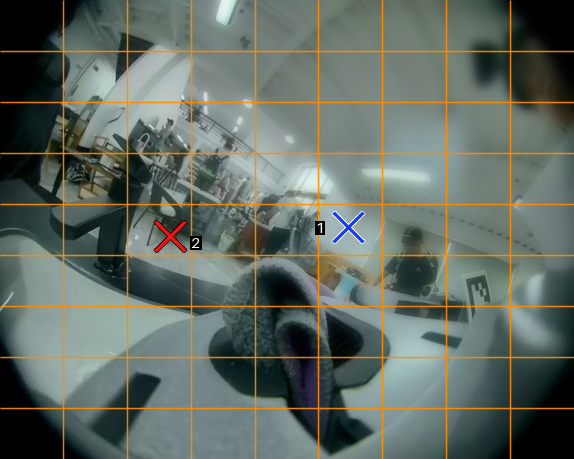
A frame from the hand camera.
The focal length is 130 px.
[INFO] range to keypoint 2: 1.56 m
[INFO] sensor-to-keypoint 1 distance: 4.06 m
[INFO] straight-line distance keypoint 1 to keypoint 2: 4.29 m
